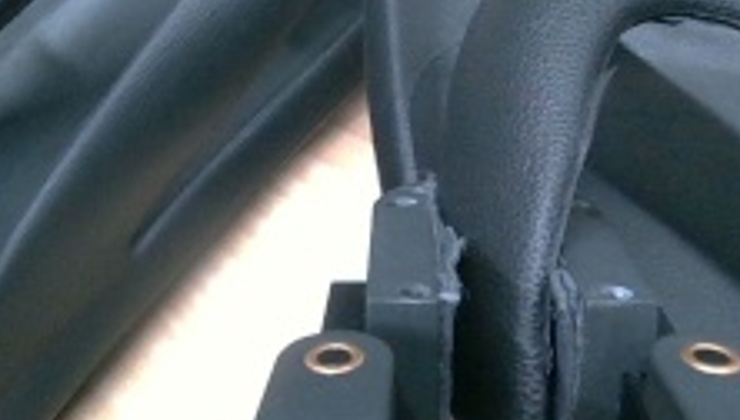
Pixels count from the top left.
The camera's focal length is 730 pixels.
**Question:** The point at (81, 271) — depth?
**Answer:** Around 16.7 cm

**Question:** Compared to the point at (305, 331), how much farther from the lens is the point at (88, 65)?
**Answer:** Around 2.7 cm

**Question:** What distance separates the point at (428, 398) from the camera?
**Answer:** Around 7.8 cm

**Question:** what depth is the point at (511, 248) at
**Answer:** Around 8.7 cm

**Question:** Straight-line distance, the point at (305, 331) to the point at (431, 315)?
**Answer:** Around 10.8 cm

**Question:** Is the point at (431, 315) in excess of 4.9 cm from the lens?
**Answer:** Yes

